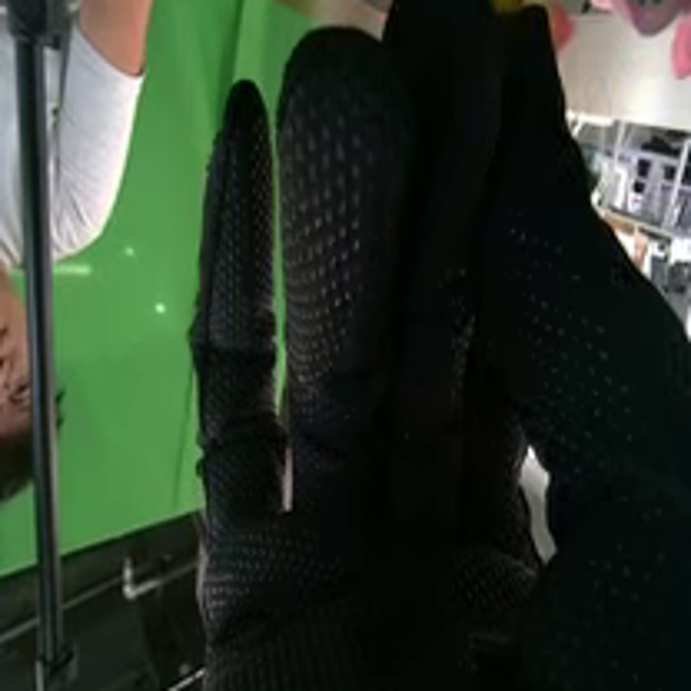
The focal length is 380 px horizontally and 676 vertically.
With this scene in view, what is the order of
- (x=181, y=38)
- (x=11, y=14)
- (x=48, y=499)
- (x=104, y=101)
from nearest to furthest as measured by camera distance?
(x=11, y=14), (x=48, y=499), (x=104, y=101), (x=181, y=38)

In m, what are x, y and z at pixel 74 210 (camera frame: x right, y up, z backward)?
(-0.466, 0.130, -0.644)

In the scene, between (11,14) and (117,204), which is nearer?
(11,14)

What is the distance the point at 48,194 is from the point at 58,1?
3.82 inches

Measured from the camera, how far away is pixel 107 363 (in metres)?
1.352

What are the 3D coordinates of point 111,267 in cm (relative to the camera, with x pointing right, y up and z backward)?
(-79.1, 14.9, -126.4)

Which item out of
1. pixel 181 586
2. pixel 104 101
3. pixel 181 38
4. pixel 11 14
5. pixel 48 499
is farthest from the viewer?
pixel 181 586

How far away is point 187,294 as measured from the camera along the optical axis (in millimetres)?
1447

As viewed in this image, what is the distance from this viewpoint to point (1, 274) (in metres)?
0.653

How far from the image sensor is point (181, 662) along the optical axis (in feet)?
10.102

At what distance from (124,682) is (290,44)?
9.522ft

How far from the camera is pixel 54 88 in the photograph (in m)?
0.598

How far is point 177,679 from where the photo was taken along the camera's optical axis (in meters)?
2.986

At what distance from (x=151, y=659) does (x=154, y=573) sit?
0.499 meters

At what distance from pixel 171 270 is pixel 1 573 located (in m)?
0.818

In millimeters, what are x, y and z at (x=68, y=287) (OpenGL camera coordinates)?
(-894, 106, -1206)

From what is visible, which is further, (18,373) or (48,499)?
(18,373)

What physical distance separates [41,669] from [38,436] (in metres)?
0.167

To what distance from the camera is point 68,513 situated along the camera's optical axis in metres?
1.413

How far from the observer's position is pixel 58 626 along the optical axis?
1.443 ft

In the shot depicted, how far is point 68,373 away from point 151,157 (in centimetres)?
50.7

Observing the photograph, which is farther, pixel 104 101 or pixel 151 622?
pixel 151 622

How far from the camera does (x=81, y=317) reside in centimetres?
125.6
